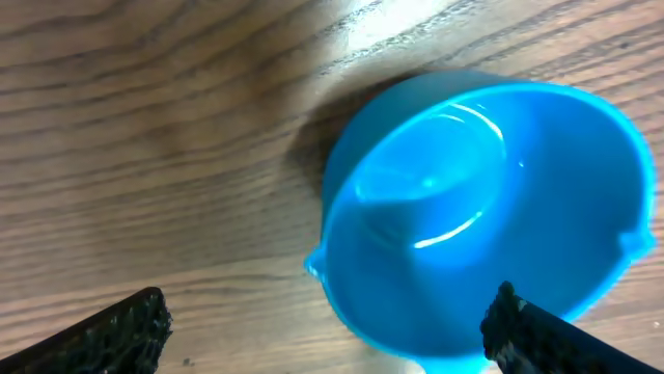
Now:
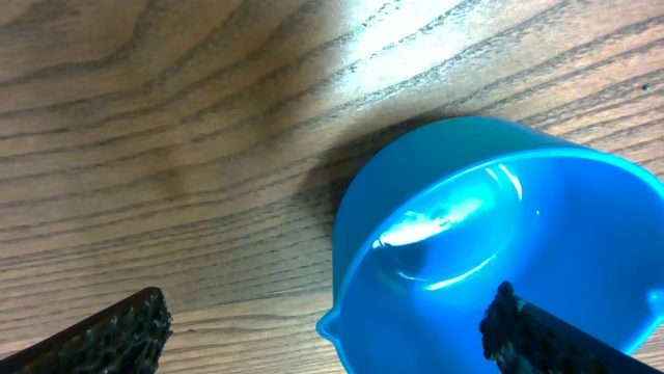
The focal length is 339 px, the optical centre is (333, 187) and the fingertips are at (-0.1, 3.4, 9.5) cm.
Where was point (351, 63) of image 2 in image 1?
[339, 19]
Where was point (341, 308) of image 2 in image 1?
[327, 246]
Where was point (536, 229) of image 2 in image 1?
[518, 179]
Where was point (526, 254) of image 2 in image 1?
[509, 208]
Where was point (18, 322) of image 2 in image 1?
[21, 281]
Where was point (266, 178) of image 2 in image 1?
[257, 136]
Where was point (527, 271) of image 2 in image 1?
[510, 225]
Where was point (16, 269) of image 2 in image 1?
[16, 227]
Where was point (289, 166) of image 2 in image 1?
[280, 124]
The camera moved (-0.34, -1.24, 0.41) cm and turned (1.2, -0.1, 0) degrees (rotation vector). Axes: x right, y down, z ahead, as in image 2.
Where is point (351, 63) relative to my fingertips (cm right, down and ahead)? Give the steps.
Match in image 1: (339, 19)
Lens distortion: small
With the camera's turn undone = (339, 19) rotated by (-1.2, 0.1, 0) degrees = (340, 28)
Disparity in y = 28 − 63 = -35 px
Pixels from centre = 28 − 187 = -159 px
Depth = (focal length × move down − pixels from centre × move ahead) ÷ disparity = (339 × (-1.24) − (-159) × 0.41) ÷ (-35) = (-420.36 − (-65.19)) ÷ (-35) = -355.17 ÷ (-35) = 10.1 cm
Right of the camera = (x − centre x) × depth ÷ focal length = (351 − 333) × 10.1 ÷ 339 = 0.5 cm
Down from the camera = (y − centre y) × depth ÷ focal length = (63 − 187) × 10.1 ÷ 339 = -3.7 cm
Offset = (right, down, depth) − fingertips = (0.5, -3.7, 10.1) − (-0.1, 3.4, 9.5) = (0.6, -7.1, 0.6) cm
Would the fingertips close on that exact spot? no
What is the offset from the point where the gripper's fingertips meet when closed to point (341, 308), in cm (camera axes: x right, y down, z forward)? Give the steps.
Match in image 1: (327, 246)
Lens distortion: small
With the camera's turn undone = (327, 246) rotated by (-1.2, 0.1, 0) degrees = (328, 253)
Disparity in y = 253 − 308 = -55 px
Pixels from centre = 253 − 187 = 66 px
Depth = (focal length × move down − pixels from centre × move ahead) ÷ disparity = (339 × (-1.24) − 66 × 0.41) ÷ (-55) = (-420.36 − 27.06) ÷ (-55) = -447.42 ÷ (-55) = 8.1 cm
Right of the camera = (x − centre x) × depth ÷ focal length = (341 − 333) × 8.1 ÷ 339 = 0.2 cm
Down from the camera = (y − centre y) × depth ÷ focal length = (308 − 187) × 8.1 ÷ 339 = 2.9 cm
Offset = (right, down, depth) − fingertips = (0.2, 2.9, 8.1) − (-0.1, 3.4, 9.5) = (0.3, -0.5, -1.4) cm
Would the fingertips close on that exact spot? maybe
